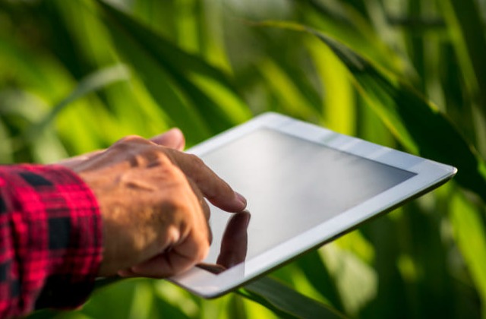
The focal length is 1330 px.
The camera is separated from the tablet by 40in.
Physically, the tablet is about 9in in length.
